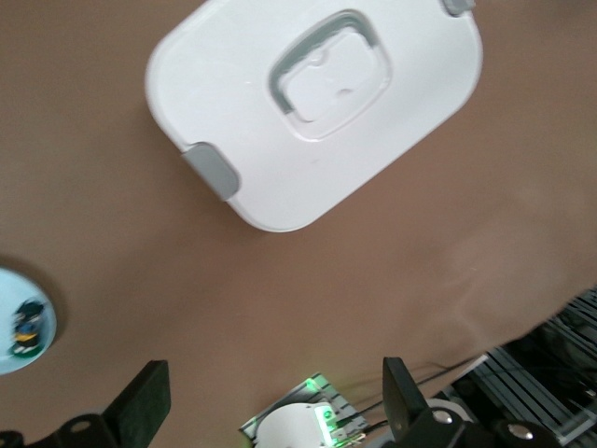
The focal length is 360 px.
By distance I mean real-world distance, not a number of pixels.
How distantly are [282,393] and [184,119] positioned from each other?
565mm

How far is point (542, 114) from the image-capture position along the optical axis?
2.037 ft

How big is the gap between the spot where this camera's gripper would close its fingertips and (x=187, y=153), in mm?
264

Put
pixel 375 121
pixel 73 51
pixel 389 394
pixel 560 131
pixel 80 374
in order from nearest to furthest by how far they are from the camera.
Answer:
pixel 389 394 < pixel 375 121 < pixel 73 51 < pixel 80 374 < pixel 560 131

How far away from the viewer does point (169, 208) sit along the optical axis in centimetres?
53.4

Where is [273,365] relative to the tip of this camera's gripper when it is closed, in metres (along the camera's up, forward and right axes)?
(-0.196, 0.514, -0.042)

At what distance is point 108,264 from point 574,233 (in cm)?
87.6

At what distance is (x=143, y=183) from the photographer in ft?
1.683

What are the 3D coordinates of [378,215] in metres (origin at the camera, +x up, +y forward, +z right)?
(0.022, 0.616, 0.131)

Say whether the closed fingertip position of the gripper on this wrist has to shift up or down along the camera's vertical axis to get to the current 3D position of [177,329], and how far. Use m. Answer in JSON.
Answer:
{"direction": "down", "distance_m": 0.109}

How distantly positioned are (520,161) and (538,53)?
0.572 feet

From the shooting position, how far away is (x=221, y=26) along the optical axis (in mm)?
332

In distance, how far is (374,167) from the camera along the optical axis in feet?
1.359

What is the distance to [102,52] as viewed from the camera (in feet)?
1.469

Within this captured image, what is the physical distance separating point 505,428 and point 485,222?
64.9cm

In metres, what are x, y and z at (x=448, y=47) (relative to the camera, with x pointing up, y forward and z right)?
(0.193, 0.382, 0.156)

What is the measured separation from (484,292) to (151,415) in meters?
0.746

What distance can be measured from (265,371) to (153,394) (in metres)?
0.585

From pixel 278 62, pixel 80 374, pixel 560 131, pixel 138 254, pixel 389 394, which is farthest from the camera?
pixel 560 131

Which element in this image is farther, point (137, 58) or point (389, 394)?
point (137, 58)

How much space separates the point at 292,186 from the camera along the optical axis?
401 mm

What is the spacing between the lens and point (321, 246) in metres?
0.613

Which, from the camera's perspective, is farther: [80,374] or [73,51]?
[80,374]

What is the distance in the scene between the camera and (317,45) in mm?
356

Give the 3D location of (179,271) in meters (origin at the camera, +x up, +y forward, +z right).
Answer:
(-0.068, 0.571, -0.193)

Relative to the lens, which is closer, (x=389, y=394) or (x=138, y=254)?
(x=389, y=394)

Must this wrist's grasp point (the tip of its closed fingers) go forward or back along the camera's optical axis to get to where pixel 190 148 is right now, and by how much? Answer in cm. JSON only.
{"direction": "forward", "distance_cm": 20.2}
